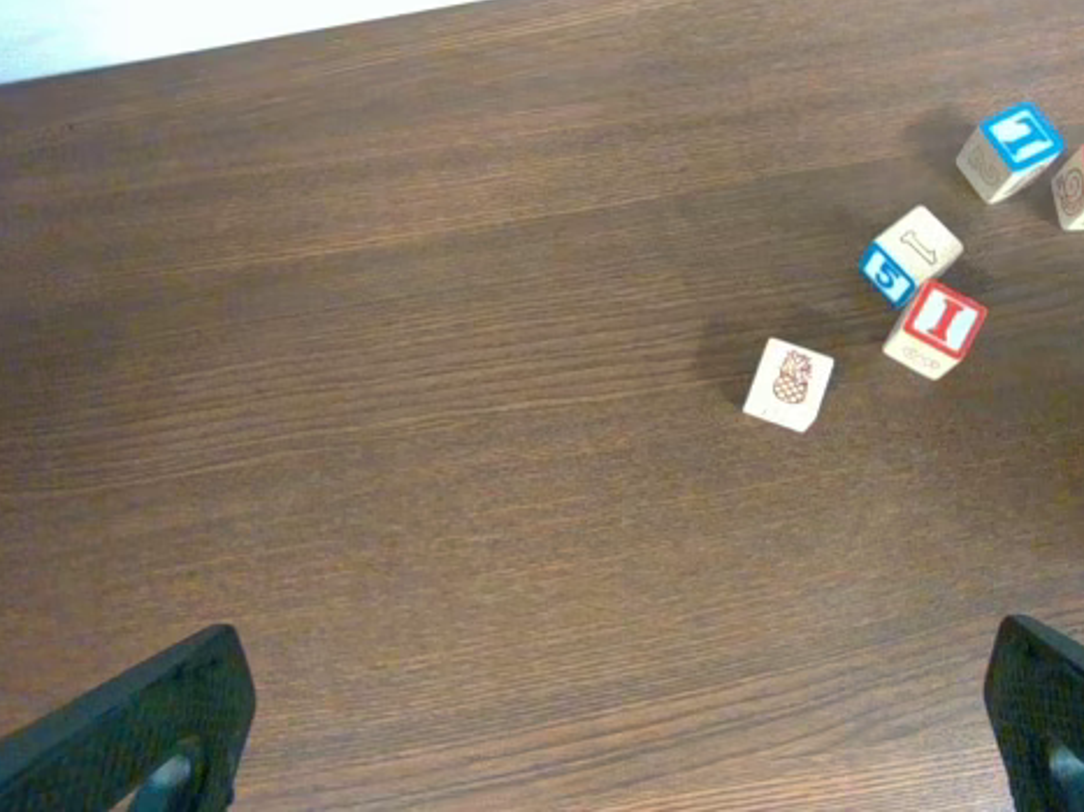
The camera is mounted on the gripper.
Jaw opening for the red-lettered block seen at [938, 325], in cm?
About 3 centimetres, judging by the image.
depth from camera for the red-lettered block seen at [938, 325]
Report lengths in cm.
About 34 centimetres.
